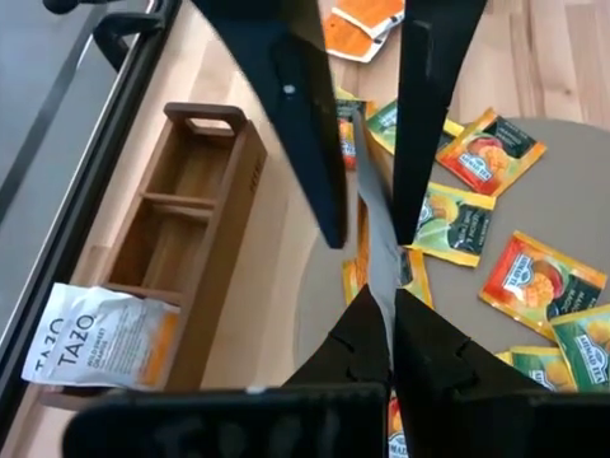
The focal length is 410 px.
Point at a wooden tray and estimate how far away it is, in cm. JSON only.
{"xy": [174, 255], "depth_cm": 35.1}
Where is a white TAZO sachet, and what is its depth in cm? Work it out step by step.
Location: (109, 344)
Edges: (96, 386), (105, 291)
Size in the image = √((105 - 96)² + (386 - 291)²) = 95 px
True size ≈ 6.4 cm
Distance from the camera = focal length × true size / size in the image = 410 × 6.4 / 95 = 27.6 cm
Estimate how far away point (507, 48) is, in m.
0.42
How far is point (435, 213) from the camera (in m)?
0.35
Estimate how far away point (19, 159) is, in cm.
157.9
